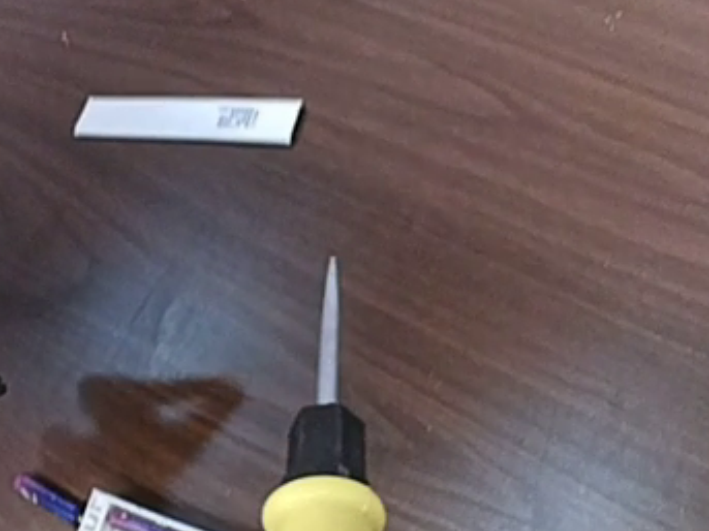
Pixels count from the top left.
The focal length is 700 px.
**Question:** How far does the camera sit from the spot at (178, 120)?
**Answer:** 40.7 centimeters

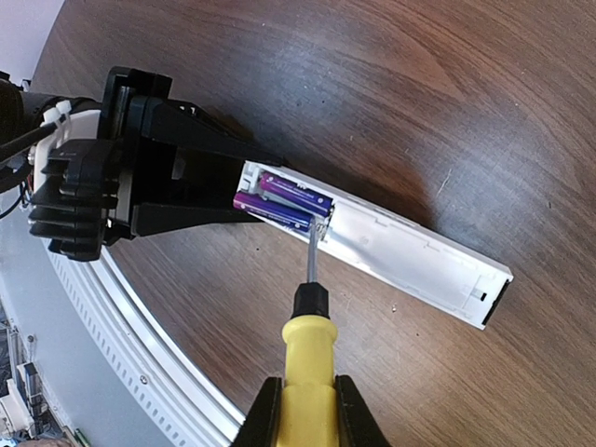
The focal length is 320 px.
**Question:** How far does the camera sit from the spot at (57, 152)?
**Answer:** 8.3 centimeters

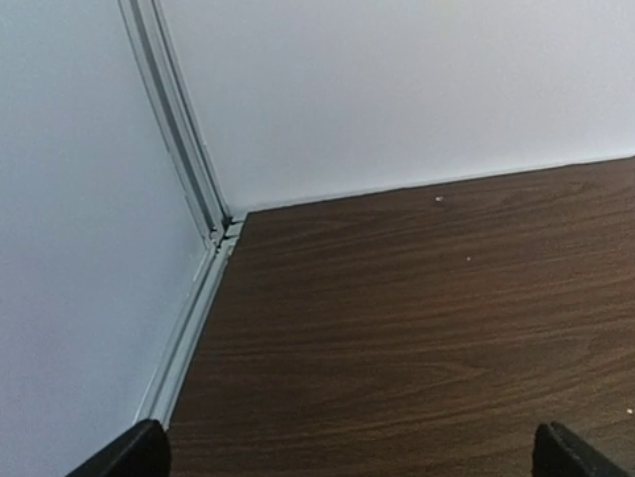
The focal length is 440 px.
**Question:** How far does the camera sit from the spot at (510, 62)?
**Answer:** 39.1 centimeters

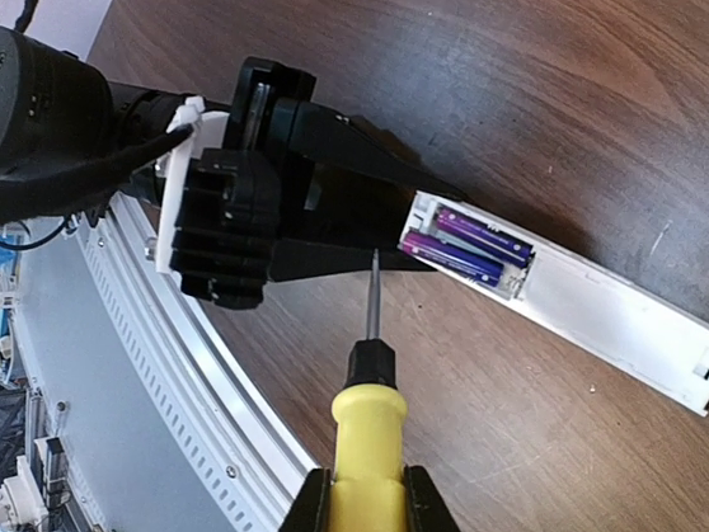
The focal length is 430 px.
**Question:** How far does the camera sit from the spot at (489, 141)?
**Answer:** 18.9 centimeters

